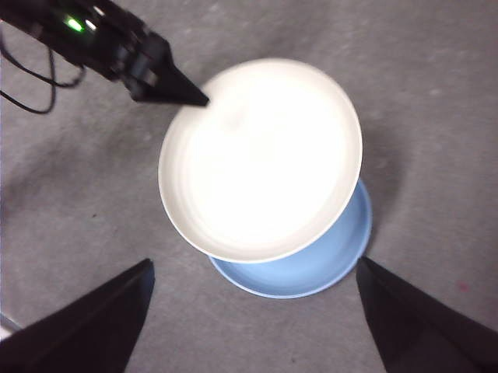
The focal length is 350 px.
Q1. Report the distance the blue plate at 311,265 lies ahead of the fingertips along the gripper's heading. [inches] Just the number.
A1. 9.1

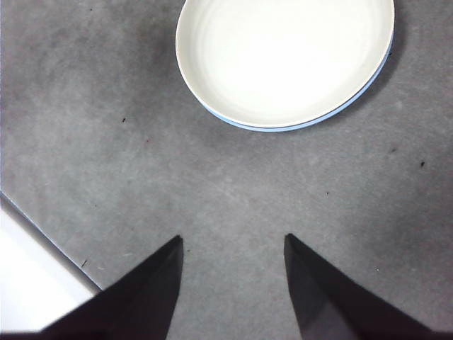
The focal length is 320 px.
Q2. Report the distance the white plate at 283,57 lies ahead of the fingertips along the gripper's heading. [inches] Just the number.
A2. 9.1

